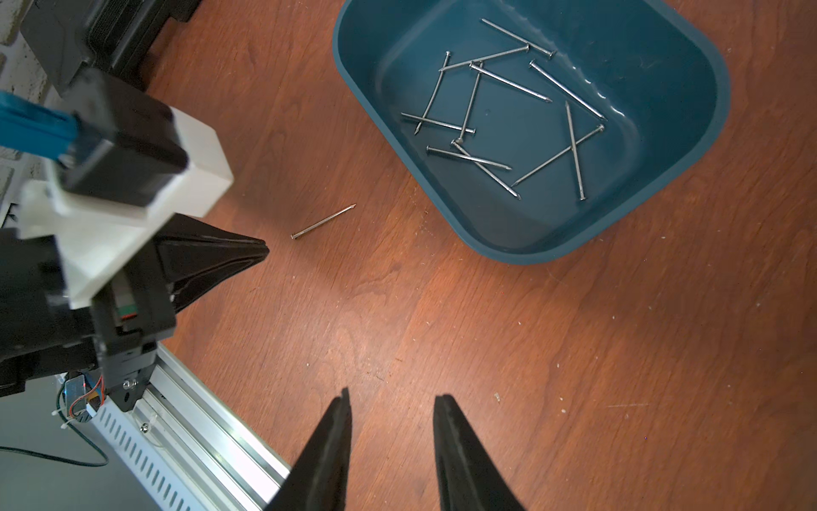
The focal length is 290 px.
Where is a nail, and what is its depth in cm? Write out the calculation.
Position in the image: (483, 71)
Endpoints: (470, 65), (551, 101)
Apparent size = √((551 - 470)² + (101 - 65)²) = 89 px
Real size ≈ 7.5 cm
Depth = focal length × real size / apparent size = 290 × 7.5 / 89 = 24.4 cm
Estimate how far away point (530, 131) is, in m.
0.23
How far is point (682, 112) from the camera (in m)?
0.17
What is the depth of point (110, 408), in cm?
34.4
